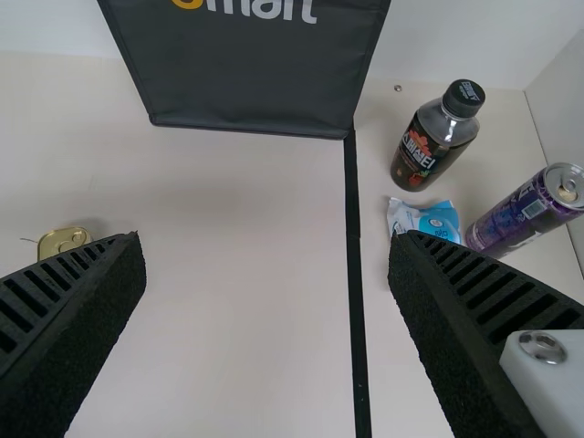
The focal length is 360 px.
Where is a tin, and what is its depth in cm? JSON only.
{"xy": [62, 240], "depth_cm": 39.7}
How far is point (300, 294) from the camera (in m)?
0.438
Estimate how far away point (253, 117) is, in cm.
51.4
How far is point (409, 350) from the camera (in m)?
0.419
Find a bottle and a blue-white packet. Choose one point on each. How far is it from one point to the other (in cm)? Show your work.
Bottle: at (434, 136), depth ≈ 40.9 cm
Blue-white packet: at (425, 220), depth ≈ 43.0 cm
Difference in the image plane ≈ 9.6 cm
Depth difference = 43.0 − 40.9 = 2.1 cm
Straight-line distance = √(difference in the image plane² + depth difference²) = √(9.6² + 2.1²) = 9.8 cm
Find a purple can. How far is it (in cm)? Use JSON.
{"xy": [525, 214], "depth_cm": 37.9}
